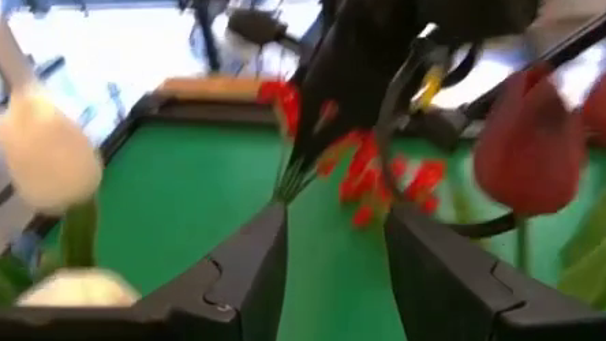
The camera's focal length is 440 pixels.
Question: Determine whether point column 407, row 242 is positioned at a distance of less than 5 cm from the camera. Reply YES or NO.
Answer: NO.

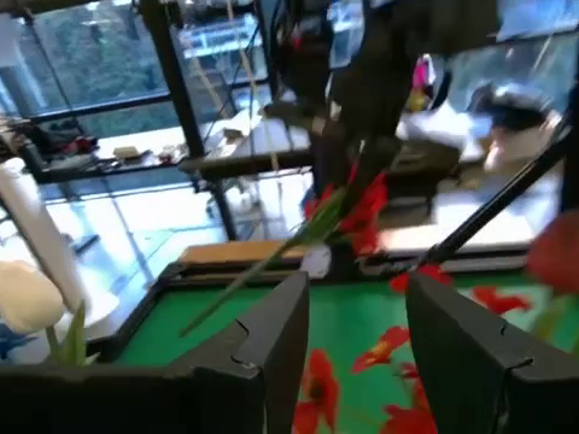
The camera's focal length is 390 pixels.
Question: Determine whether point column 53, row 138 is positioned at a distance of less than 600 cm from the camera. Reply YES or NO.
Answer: YES.

